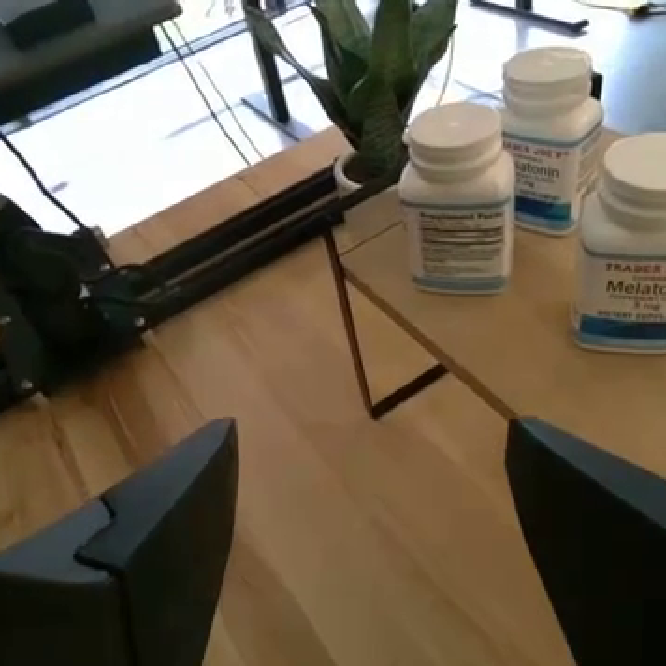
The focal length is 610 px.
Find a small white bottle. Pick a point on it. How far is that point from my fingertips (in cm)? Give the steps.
Where the fingertips would meet: pixel (384, 442), depth ≈ 10.9 cm
Small white bottle: pixel (550, 109), depth ≈ 27.5 cm
Ahead = object depth - fingertip depth = 27.5 - 10.9 = 16.6 cm
Right of the fingertips ≈ 9.2 cm
Down from the fingertips ≈ -12.3 cm
Distance = √(ahead² + right² + down²) = √(16.6² + 9.2² + (-12.3)²) = 22.6 cm
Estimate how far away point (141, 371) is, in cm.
52.5
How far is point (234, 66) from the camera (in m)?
3.240
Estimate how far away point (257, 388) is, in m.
0.485
